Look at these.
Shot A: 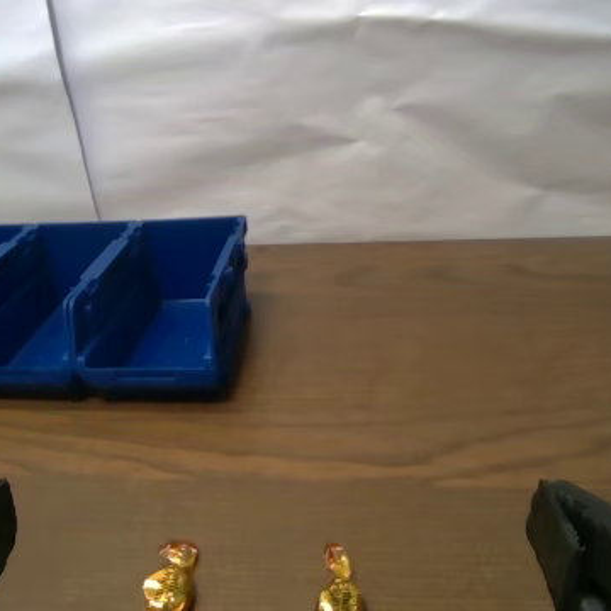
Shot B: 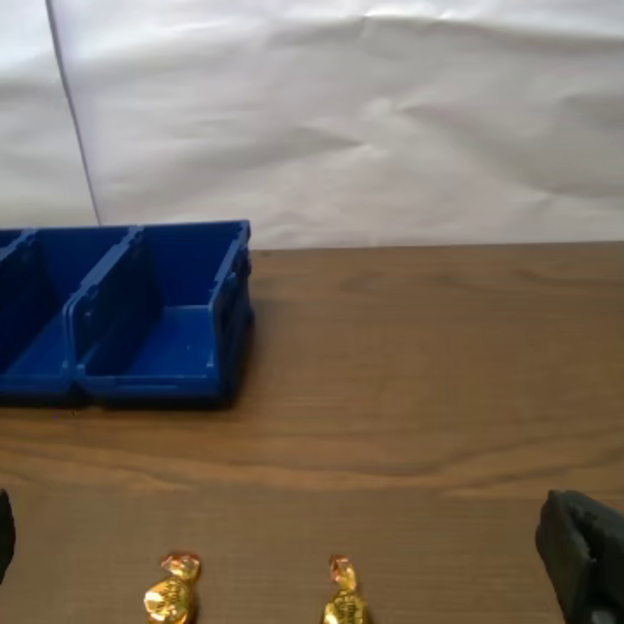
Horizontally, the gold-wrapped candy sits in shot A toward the left.
